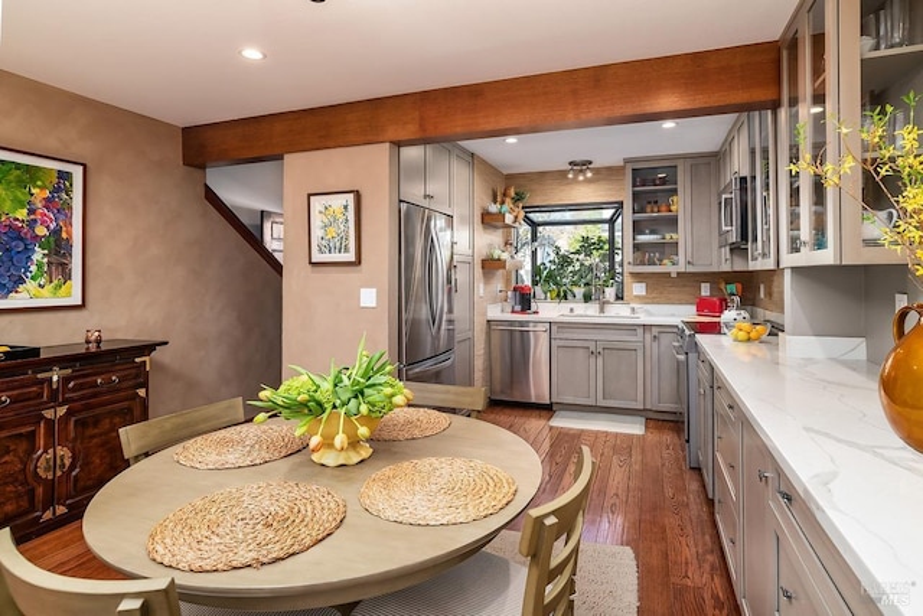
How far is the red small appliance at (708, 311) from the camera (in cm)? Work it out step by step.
Edge pixels: (704, 296), (704, 332)
True size ≈ 33.2 cm
Size in pixels = 332 − 296 = 36 px
Focal length ≈ 510 px
Distance from the camera = focal length × true size / size in pixels = 510 × 33.2 / 36 = 470.3 cm
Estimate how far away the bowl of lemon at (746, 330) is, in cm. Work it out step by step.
Edge pixels: (728, 332), (769, 332)
True size ≈ 24.7 cm
Size in pixels = 769 − 728 = 41 px
Distance from the camera = focal length × true size / size in pixels = 510 × 24.7 / 41 = 307.2 cm
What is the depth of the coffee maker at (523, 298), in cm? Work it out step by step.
Edge pixels: (522, 284), (522, 312)
True size ≈ 31.3 cm
Size in pixels = 312 − 284 = 28 px
Distance from the camera = focal length × true size / size in pixels = 510 × 31.3 / 28 = 570.1 cm
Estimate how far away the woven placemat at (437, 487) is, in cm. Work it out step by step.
Edge pixels: (359, 491), (517, 491)
True size ≈ 39.4 cm
Size in pixels = 517 − 359 = 158 px
Distance from the camera = focal length × true size / size in pixels = 510 × 39.4 / 158 = 127.2 cm
